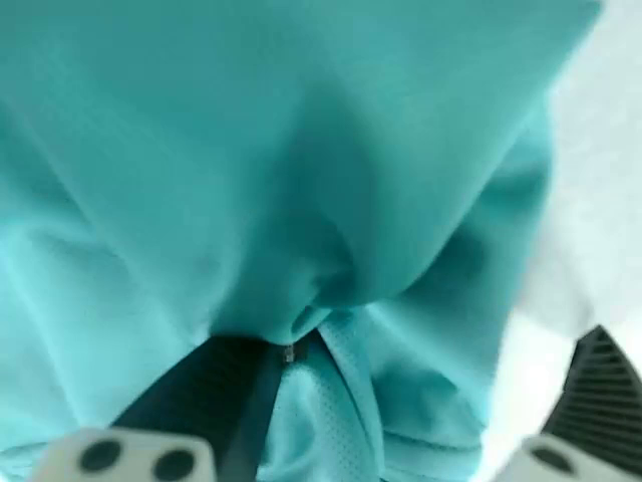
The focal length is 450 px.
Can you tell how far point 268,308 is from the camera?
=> Point 268,308 is at a depth of 11.5 cm.
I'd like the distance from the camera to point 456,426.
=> The range from the camera to point 456,426 is 12.6 cm.
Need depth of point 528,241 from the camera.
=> In this image, the depth of point 528,241 is roughly 10.3 cm.
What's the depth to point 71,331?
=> The depth of point 71,331 is 13.0 cm.
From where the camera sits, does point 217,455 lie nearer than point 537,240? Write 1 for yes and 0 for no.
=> 1
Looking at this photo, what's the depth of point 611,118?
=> Point 611,118 sits 9.2 cm from the camera.
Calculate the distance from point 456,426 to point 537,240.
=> The 3D distance between point 456,426 and point 537,240 comes to 5.8 cm.
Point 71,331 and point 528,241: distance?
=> The actual distance between point 71,331 and point 528,241 is close to 12.5 cm.
